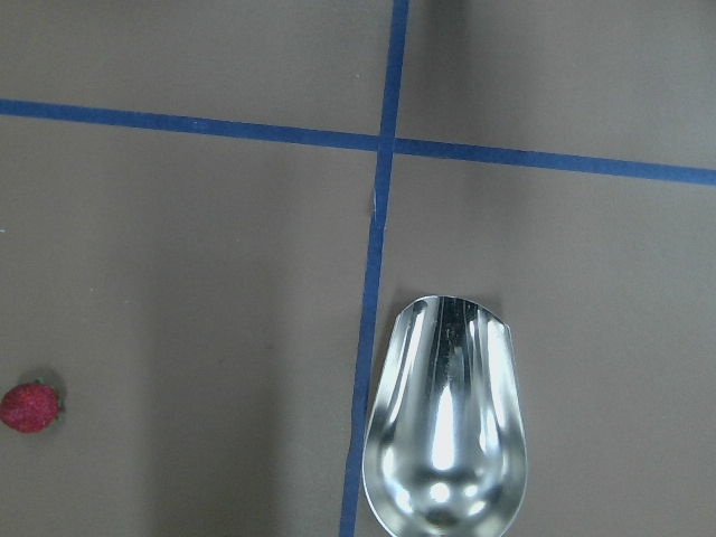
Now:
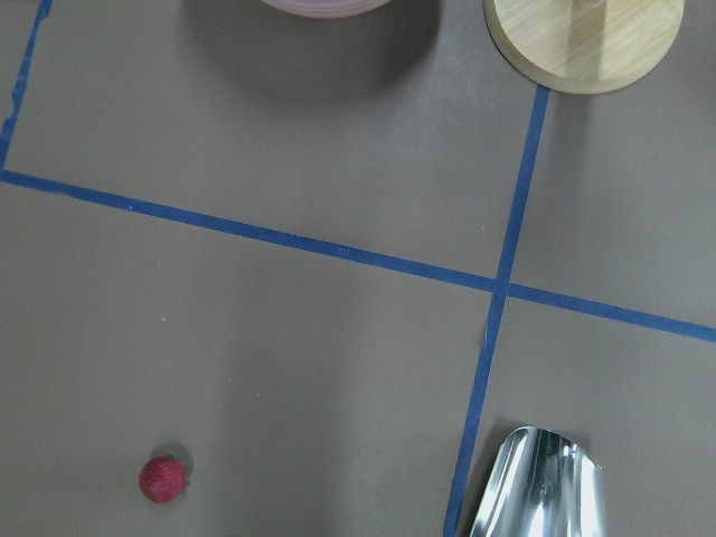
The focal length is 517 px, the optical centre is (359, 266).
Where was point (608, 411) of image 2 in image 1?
[517, 267]
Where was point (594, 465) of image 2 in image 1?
[503, 327]
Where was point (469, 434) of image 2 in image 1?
[368, 313]
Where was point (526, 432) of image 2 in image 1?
[424, 303]
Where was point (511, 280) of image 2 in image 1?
[397, 134]
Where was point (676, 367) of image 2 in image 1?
[587, 210]
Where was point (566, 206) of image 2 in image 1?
[451, 41]
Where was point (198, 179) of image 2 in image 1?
[15, 60]
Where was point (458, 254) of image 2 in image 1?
[333, 112]
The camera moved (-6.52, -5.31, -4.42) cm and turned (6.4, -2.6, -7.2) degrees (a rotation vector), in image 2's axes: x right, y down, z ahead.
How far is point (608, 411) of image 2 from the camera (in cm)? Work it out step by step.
Match in image 1: (517, 267)
Lens distortion: small
With the camera's turn undone = (517, 267) rotated by (-6.4, 2.6, 7.2) degrees = (539, 347)
Shift in x = 539 - 608 = -69 px
Pixels from centre = 539 - 359 = 180 px
Depth = (focal length × move right - pixels from centre × move ahead) / shift = (517 × (-6.52) - 180 × (-4.42)) / (-69) = (-3370.84 - (-795.6)) / (-69) = -2575.24 / (-69) = 37.3 cm
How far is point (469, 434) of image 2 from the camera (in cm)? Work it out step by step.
Match in image 1: (368, 313)
Lens distortion: small
With the camera's turn undone = (368, 313) rotated by (-6.4, 2.6, 7.2) degrees = (382, 374)
Shift in x = 382 - 469 = -87 px
Pixels from centre = 382 - 359 = 23 px
Depth = (focal length × move right - pixels from centre × move ahead) / shift = (517 × (-6.52) - 23 × (-4.42)) / (-87) = (-3370.84 - (-101.66)) / (-87) = -3269.18 / (-87) = 37.6 cm
